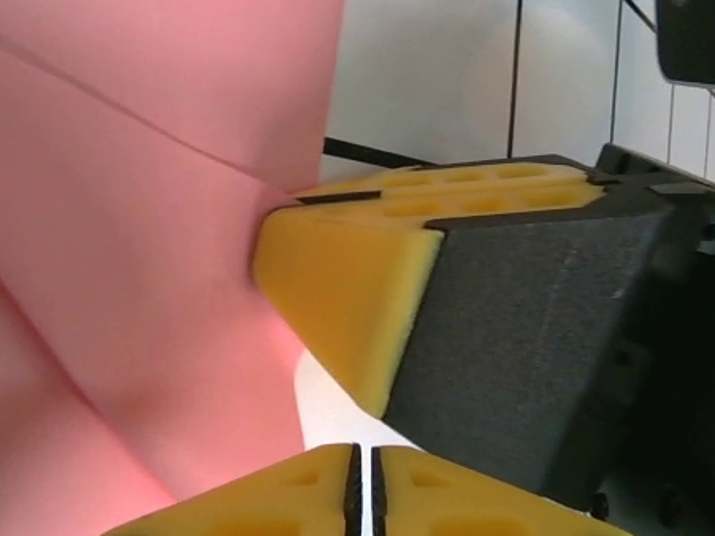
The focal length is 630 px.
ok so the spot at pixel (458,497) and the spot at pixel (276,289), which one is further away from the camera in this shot spot at pixel (276,289)
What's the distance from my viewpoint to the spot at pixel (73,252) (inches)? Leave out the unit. 3.9
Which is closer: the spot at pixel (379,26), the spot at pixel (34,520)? spot at pixel (34,520)
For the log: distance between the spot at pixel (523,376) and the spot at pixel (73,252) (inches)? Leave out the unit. 2.9
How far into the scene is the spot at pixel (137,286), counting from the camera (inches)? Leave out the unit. 4.2
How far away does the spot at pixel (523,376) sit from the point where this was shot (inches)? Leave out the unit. 4.0
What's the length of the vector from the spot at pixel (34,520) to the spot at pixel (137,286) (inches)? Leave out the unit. 1.5
